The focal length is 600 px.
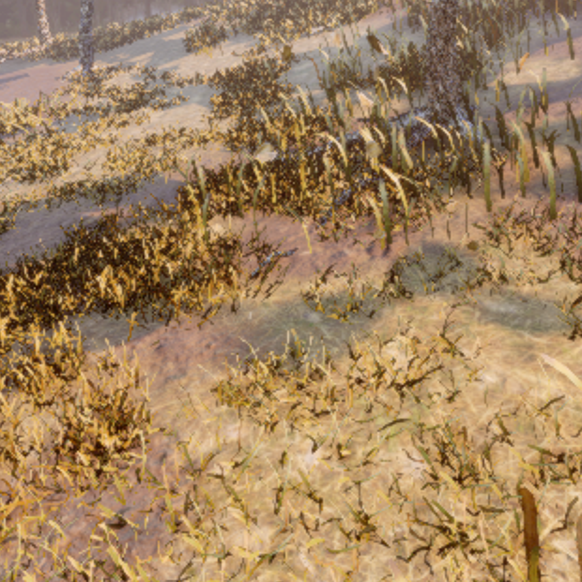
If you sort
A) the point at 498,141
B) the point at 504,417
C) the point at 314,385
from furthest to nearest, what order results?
the point at 498,141, the point at 314,385, the point at 504,417

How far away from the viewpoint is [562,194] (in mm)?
9183

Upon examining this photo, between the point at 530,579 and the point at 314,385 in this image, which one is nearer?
the point at 530,579

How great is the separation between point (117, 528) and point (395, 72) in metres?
14.0

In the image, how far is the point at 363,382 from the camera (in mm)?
6521

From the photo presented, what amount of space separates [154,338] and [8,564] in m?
3.04

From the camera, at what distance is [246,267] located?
907 cm

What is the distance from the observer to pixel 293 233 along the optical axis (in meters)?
9.73

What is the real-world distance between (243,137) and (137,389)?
27.3 ft

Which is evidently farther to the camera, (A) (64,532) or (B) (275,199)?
(B) (275,199)

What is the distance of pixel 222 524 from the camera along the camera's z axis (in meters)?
5.47

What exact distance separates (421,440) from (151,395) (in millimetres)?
2905

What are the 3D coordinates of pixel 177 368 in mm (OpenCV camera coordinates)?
(-1374, 859, 7290)

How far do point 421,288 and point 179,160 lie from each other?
323 inches

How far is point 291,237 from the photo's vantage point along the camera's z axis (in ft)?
31.6

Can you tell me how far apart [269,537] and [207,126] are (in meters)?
13.1

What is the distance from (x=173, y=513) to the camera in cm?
539

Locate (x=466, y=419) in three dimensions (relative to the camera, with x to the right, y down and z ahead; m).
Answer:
(1.55, 1.09, 6.07)

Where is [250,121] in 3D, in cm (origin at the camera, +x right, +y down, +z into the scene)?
(-104, -434, 1470)

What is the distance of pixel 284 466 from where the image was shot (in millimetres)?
5896

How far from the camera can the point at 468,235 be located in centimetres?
865

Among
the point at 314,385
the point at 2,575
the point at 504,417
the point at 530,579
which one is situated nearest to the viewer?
the point at 530,579
